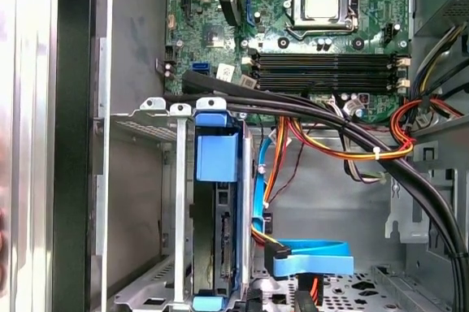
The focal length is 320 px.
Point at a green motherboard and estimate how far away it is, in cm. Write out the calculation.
Location: (201, 36)
Edges: (167, 35), (408, 35)
Size in the image = 408 - 167 = 241 px
Real size ≈ 24.4 cm
Distance = focal length · real size / size in the image = 320 · 24.4 / 241 = 32.4 cm
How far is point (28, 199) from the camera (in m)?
0.353
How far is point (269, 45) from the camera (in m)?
0.323
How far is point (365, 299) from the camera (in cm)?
25.5
